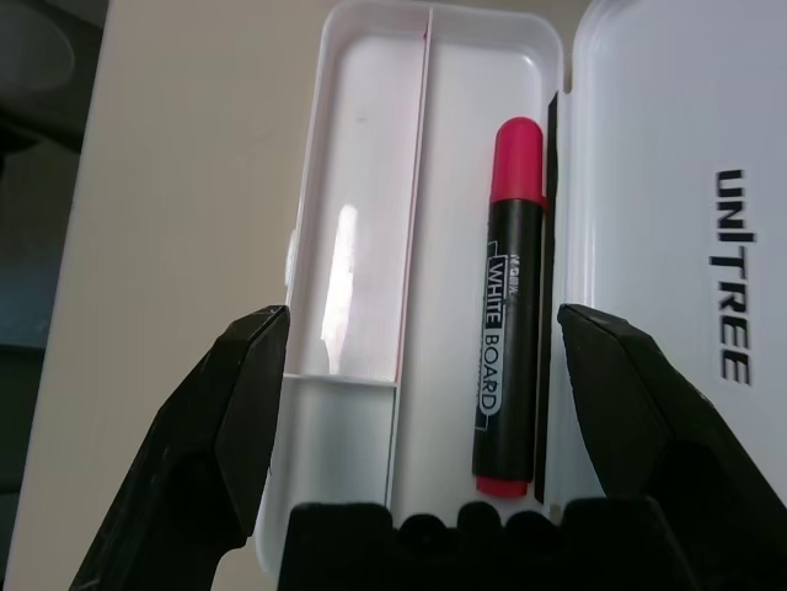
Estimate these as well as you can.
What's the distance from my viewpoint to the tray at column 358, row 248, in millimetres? Maybe 164 mm.
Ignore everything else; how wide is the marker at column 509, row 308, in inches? Roughly 0.7 in.
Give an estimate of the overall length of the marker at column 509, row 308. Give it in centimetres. 12.2 cm or so.
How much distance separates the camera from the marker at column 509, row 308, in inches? It's 5.9 in away.
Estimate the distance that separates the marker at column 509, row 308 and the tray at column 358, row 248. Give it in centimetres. I get 5.3 cm.
